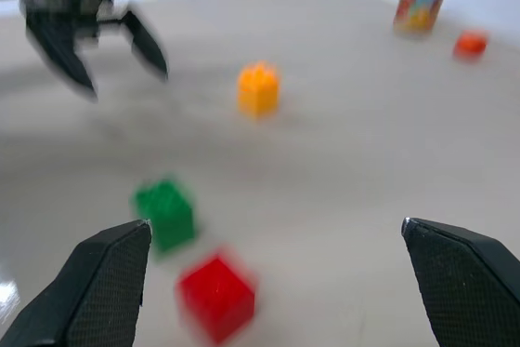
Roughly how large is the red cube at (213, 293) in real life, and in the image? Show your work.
Physical span ~ 4.1 cm
Edge pixels: (193, 267), (241, 329)
Span in pixels = sqrt((241 - 193)**2 + (329 - 267)**2) = 78 px
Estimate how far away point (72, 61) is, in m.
0.27
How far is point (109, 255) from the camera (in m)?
0.07
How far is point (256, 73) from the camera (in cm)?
35.0
